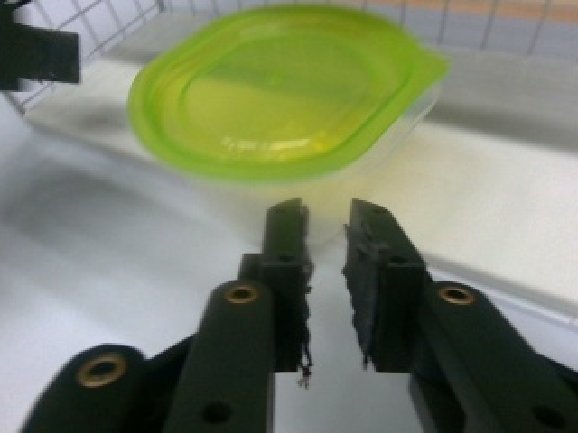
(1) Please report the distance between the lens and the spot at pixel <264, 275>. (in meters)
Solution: 0.075 meters
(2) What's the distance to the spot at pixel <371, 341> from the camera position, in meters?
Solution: 0.076 meters
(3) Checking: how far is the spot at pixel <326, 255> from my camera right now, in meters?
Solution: 0.177 meters
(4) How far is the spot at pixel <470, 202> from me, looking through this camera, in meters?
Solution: 0.171 meters
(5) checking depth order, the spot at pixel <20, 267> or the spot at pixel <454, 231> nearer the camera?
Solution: The spot at pixel <454, 231>
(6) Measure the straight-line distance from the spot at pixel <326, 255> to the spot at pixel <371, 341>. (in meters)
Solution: 0.101 meters
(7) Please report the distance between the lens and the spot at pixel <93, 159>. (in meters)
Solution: 0.247 meters
